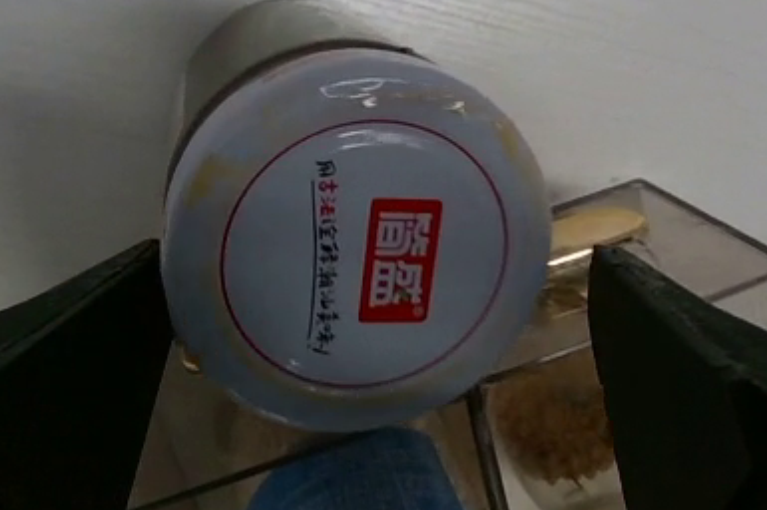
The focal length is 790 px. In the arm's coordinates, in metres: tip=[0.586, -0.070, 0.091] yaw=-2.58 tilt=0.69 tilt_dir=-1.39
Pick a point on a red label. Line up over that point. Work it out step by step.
Red label: at (403, 244)
Spot straight below the gripper: (379, 261)
Gap right in the picture ≈ -0.003 m
Gap up in the picture ≈ 0.014 m
Picture right, in the arm's axes = (cos(yaw), sin(yaw)) = (cos(-2.58), sin(-2.58)) = (-0.846, -0.533)
Picture up, in the arm's axes = (-sin(yaw), cos(yaw)) = (0.533, -0.846)
Move = gap right · picture right + gap up · picture up = -0.003 · (-0.846, -0.533) + 0.014 · (0.533, -0.846) = (0.010, -0.010) m
Goal = tip + move = (0.586, -0.070) + (0.010, -0.010) = (0.596, -0.080) m
Length of the move = √(0.010² + (-0.010)²) = 0.014 m
Already lined up (within 0.02 m)? 0.014 < 0.02, so yes
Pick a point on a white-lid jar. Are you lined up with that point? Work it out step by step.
White-lid jar: at (357, 234)
Spot straight below the gripper: (379, 261)
Gap right in the picture ≈ -0.010 m
Gap up in the picture ≈ 0.016 m
Picture right, in the arm's axes = (cos(yaw), sin(yaw)) = (cos(-2.58), sin(-2.58)) = (-0.846, -0.533)
Picture up, in the arm's axes = (-sin(yaw), cos(yaw)) = (0.533, -0.846)
Move = gap right · picture right + gap up · picture up = -0.010 · (-0.846, -0.533) + 0.016 · (0.533, -0.846) = (0.017, -0.008) m
Goal = tip + move = (0.586, -0.070) + (0.017, -0.008) = (0.603, -0.078) m
Length of the move = √(0.017² + (-0.008)²) = 0.019 m
Lined up (within 0.02 m)? 0.019 < 0.02, so yes
